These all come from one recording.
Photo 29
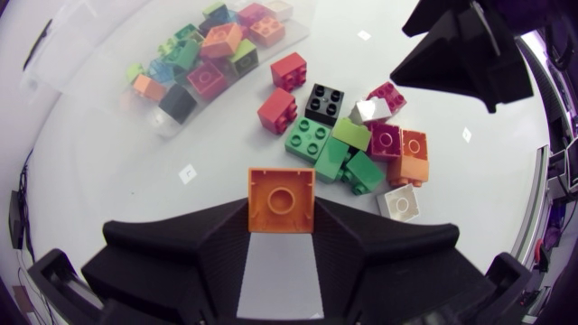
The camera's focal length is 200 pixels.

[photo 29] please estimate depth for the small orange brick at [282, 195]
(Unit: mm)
99
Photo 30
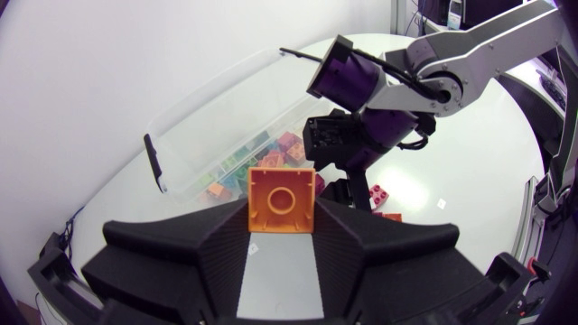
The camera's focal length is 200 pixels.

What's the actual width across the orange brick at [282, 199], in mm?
32
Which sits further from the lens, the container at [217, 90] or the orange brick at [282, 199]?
container
